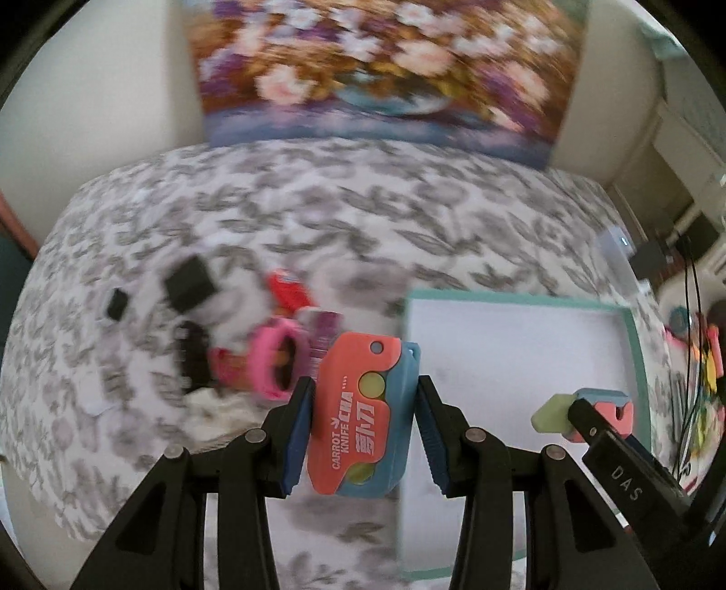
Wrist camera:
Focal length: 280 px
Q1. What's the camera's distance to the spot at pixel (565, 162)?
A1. 39.8 cm.

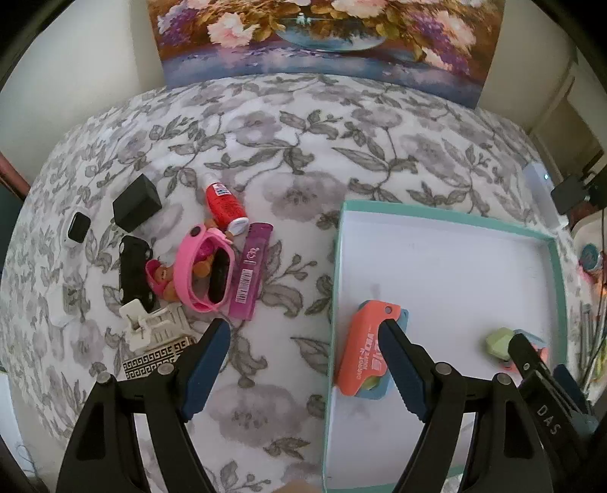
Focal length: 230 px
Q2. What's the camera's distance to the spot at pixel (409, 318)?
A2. 17.0 cm.

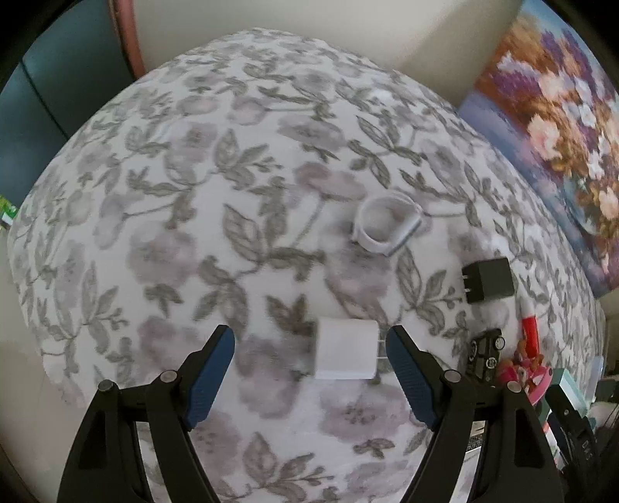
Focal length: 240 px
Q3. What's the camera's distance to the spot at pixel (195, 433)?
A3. 13.6 cm.

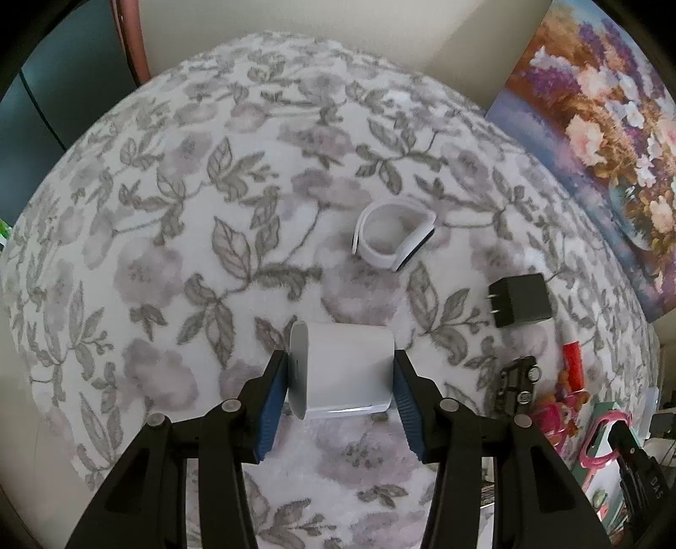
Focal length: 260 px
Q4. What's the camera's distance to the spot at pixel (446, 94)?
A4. 29.2 cm.

